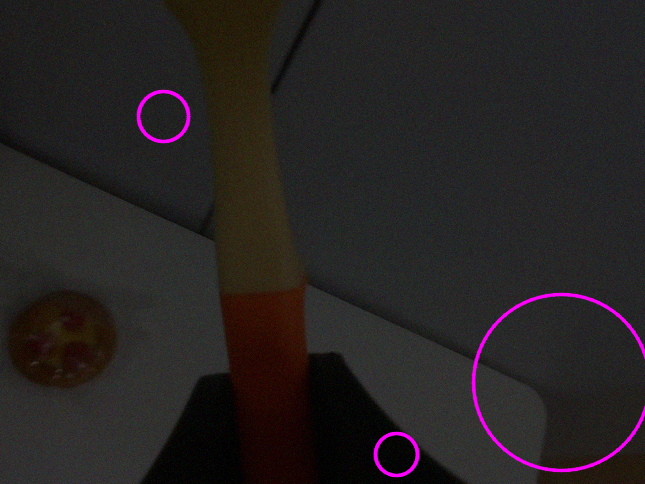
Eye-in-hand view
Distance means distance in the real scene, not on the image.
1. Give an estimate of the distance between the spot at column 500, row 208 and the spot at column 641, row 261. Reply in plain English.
The Euclidean distance from the spot at column 500, row 208 to the spot at column 641, row 261 measures 0.099 meters.
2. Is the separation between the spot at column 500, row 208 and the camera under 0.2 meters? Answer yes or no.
no
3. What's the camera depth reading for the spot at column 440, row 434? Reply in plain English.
The camera is separated from the spot at column 440, row 434 by 0.502 meters.
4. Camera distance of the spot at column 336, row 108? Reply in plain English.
From where the picture was taken, the spot at column 336, row 108 is about 0.362 meters away.
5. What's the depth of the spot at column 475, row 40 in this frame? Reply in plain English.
The distance from the camera to the spot at column 475, row 40 comes out to 0.297 meters.
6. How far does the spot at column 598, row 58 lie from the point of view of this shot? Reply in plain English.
The estimated depth of the spot at column 598, row 58 from the camera is 0.290 meters.
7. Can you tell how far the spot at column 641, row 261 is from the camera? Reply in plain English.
The distance from the camera to the spot at column 641, row 261 comes out to 0.401 meters.
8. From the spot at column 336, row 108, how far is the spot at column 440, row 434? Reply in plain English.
As the crow flies, the spot at column 336, row 108 to the spot at column 440, row 434 is 0.289 meters.
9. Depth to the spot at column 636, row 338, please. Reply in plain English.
Looking through the camera, the spot at column 636, row 338 is about 0.485 meters away.
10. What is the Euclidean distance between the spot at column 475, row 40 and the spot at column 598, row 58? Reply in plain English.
The direct distance between the spot at column 475, row 40 and the spot at column 598, row 58 works out to 0.058 meters.
